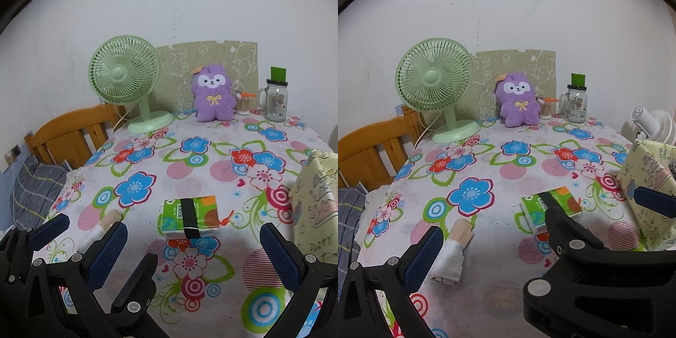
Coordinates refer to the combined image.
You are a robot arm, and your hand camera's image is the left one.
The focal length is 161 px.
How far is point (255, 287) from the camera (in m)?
0.140
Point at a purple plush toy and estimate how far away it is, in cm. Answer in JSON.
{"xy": [214, 95], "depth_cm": 45.1}
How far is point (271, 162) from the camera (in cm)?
30.2
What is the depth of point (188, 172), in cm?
30.6
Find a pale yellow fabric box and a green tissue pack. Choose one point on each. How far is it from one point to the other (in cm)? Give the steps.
Pale yellow fabric box: at (322, 198), depth ≈ 11.3 cm
Green tissue pack: at (190, 217), depth ≈ 19.9 cm
Gap in the image plane ≈ 12.7 cm
Depth gap = 19.9 - 11.3 = 8.6 cm
Straight-line distance = √(gap in the image plane² + depth gap²) = √(12.7² + 8.6²) = 15.3 cm
